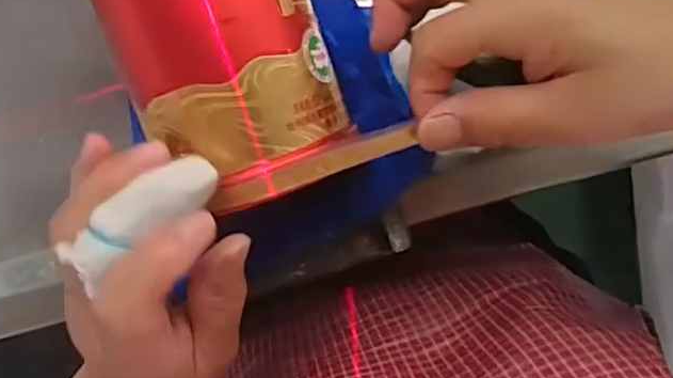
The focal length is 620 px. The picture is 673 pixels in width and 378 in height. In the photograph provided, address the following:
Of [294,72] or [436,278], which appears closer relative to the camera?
[294,72]

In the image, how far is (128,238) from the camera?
205 mm

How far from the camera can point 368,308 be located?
35.4 cm

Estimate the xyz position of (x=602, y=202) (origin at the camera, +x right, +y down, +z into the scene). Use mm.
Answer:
(394, 19, 931)

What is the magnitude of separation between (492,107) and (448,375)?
0.440ft

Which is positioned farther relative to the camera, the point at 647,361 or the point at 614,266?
the point at 614,266

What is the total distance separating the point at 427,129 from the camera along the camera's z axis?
239 millimetres

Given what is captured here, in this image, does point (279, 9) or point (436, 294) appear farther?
point (436, 294)

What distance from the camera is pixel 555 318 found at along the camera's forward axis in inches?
11.61

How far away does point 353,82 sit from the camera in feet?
0.96

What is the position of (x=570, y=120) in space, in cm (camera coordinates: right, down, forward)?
(8.2, -2.4, 21.9)

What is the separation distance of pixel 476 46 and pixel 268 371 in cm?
20.8

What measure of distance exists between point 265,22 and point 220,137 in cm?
4.7

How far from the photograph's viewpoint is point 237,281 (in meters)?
0.24

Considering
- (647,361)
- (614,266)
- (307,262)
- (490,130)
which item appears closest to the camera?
(490,130)

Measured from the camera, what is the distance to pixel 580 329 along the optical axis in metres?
0.28

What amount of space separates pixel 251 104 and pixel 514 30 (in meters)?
0.10

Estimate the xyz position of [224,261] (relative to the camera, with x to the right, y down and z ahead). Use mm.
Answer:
(-43, 27, 234)

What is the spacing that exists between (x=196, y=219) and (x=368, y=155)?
73 mm

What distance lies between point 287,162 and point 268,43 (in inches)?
1.84

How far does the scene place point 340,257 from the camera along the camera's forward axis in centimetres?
33.3

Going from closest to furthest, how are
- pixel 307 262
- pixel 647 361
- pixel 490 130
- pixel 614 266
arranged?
pixel 490 130 < pixel 647 361 < pixel 307 262 < pixel 614 266

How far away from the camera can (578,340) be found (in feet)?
0.92
